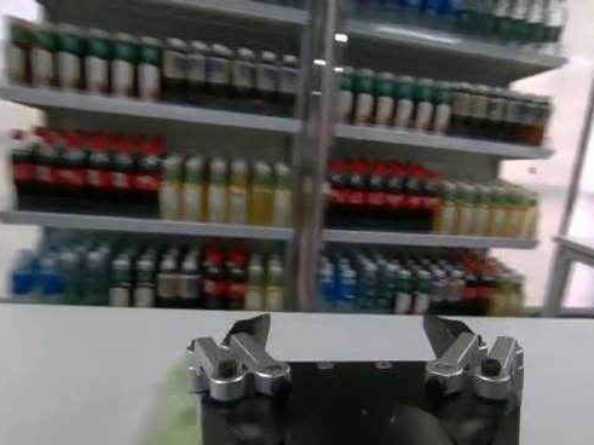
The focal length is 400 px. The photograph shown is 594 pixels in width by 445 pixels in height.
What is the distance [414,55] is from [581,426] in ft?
4.659

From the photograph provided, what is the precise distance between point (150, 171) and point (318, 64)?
62.3cm

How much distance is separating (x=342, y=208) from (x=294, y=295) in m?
0.351

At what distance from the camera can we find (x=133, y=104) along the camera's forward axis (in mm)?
1238

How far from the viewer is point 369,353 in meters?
0.489

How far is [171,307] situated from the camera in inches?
54.36

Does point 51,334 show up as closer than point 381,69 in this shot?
Yes

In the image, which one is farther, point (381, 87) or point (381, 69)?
point (381, 69)

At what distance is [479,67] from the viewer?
5.243 feet

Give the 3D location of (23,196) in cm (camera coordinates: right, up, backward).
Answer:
(-84.1, 8.0, -127.8)

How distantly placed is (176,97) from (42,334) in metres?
1.005

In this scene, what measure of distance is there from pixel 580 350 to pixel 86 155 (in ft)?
4.409

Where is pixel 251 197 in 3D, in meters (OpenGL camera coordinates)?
(-0.153, 0.083, -1.369)

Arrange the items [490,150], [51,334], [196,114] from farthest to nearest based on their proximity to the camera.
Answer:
[490,150], [196,114], [51,334]

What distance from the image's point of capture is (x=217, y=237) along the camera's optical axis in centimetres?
155.6

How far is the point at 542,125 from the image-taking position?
148.1 cm

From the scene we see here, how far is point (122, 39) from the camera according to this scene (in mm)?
1246

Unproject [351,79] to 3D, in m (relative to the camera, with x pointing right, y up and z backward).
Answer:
(0.190, 0.493, -1.374)

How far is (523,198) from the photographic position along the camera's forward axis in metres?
1.499

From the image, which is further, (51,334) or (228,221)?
(228,221)

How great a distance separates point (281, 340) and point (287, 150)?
1244 mm

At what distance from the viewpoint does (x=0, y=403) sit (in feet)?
1.176

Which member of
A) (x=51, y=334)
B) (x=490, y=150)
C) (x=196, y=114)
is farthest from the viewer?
(x=490, y=150)
